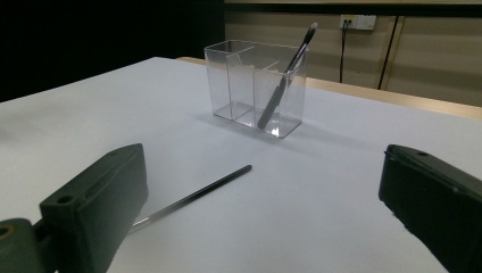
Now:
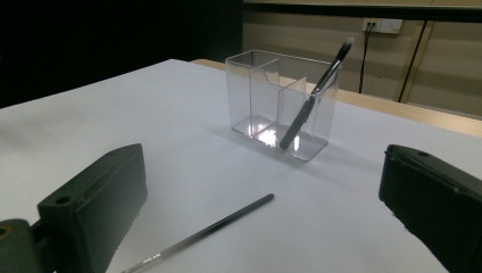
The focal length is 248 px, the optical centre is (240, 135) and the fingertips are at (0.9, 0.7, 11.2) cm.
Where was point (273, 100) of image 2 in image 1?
[249, 84]
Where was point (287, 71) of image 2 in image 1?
[261, 57]
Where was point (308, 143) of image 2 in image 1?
[283, 122]
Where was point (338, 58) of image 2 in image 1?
[305, 42]
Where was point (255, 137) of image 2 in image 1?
[235, 120]
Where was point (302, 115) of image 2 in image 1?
[276, 96]
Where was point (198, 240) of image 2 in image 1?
[183, 205]
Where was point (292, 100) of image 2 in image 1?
[266, 83]
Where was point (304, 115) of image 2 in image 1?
[277, 96]
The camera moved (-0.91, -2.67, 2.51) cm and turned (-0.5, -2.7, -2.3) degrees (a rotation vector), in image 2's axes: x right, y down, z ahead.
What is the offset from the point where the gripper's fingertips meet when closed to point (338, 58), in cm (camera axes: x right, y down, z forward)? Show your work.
Same point in image 1: (305, 42)
Lens distortion: small
Corrected for the turn = (305, 42) rotated by (0.5, 2.7, 2.3) degrees = (322, 41)
Shift in y = 41 − 58 = -17 px
Pixels from centre = 41 − 135 = -94 px
Depth = (focal length × move down − pixels from centre × move ahead) ÷ shift = (248 × (-2.67) − (-94) × 2.51) ÷ (-17) = (-662.16 − (-235.94)) ÷ (-17) = -426.22 ÷ (-17) = 25.1 cm
Right of the camera = (x − centre x) × depth ÷ focal length = (338 − 240) × 25.1 ÷ 248 = 9.9 cm
Down from the camera = (y − centre y) × depth ÷ focal length = (58 − 135) × 25.1 ÷ 248 = -7.8 cm
Offset = (right, down, depth) − fingertips = (9.9, -7.8, 25.1) − (0.9, 0.7, 11.2) = (9.0, -8.5, 13.9) cm
Between the fingers? no
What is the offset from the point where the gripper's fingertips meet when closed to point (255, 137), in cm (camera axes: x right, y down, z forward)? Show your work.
Same point in image 1: (235, 120)
Lens distortion: small
Corrected for the turn = (235, 120) rotated by (0.5, 2.7, 2.3) degrees = (247, 118)
Shift in y = 118 − 137 = -19 px
Pixels from centre = 118 − 135 = -17 px
Depth = (focal length × move down − pixels from centre × move ahead) ÷ shift = (248 × (-2.67) − (-17) × 2.51) ÷ (-19) = (-662.16 − (-42.67)) ÷ (-19) = -619.49 ÷ (-19) = 32.6 cm
Right of the camera = (x − centre x) × depth ÷ focal length = (255 − 240) × 32.6 ÷ 248 = 2.0 cm
Down from the camera = (y − centre y) × depth ÷ focal length = (137 − 135) × 32.6 ÷ 248 = 0.3 cm
Offset = (right, down, depth) − fingertips = (2.0, 0.3, 32.6) − (0.9, 0.7, 11.2) = (1.1, -0.4, 21.4) cm
Between the fingers? no
